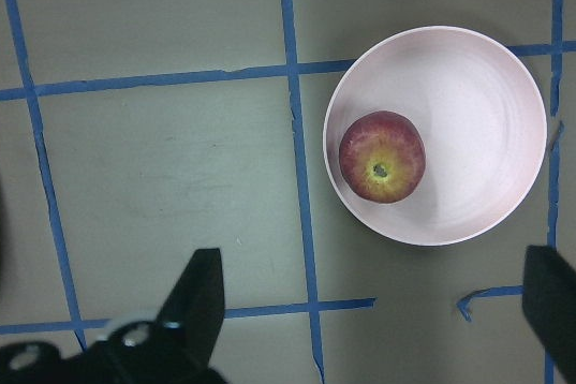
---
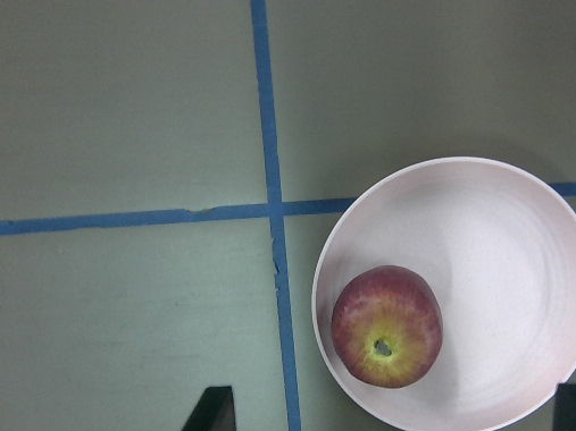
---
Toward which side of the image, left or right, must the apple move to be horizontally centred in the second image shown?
Left
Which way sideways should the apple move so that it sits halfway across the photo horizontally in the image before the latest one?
Left
